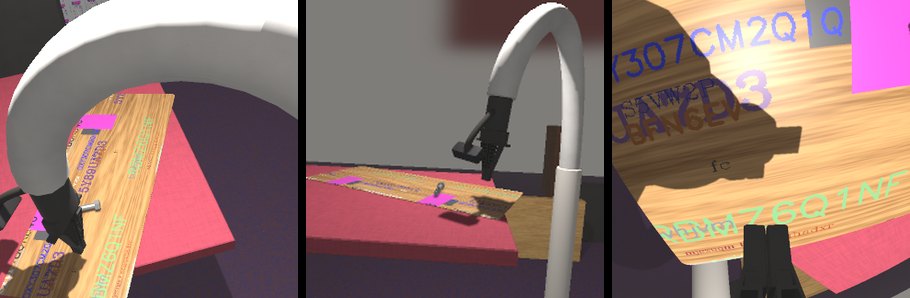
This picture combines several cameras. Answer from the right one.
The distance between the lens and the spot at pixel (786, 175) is 15.6 cm.
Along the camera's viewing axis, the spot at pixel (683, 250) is 18.9 cm out.
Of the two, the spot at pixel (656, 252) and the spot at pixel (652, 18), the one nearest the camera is the spot at pixel (652, 18).
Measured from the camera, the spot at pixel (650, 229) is 145.2 cm away.
